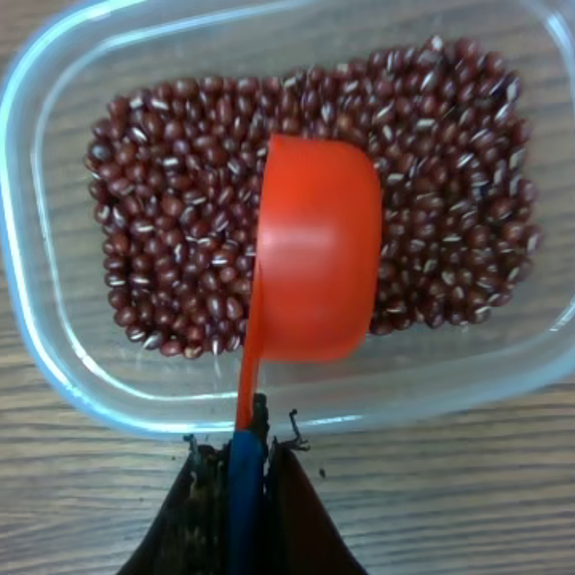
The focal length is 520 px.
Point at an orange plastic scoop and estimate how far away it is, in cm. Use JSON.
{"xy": [318, 229], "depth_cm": 11.8}
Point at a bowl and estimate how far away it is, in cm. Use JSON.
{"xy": [120, 45], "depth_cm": 20.2}
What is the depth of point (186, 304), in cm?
17.1
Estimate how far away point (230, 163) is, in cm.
16.5
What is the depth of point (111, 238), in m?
0.17
